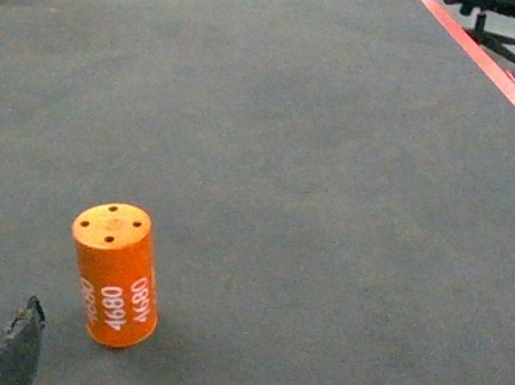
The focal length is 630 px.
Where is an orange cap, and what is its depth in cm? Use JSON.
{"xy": [116, 273], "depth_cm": 36.3}
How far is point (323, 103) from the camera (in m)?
0.75
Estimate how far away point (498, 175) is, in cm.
60.4
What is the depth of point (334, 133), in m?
0.68
